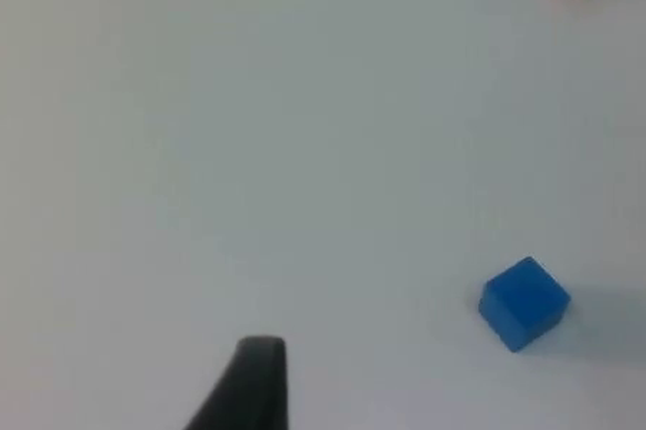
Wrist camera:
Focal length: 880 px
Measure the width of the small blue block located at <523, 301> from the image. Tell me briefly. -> 3.8 cm wide.
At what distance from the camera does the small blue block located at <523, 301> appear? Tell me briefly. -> Roughly 41.6 cm from the viewpoint.
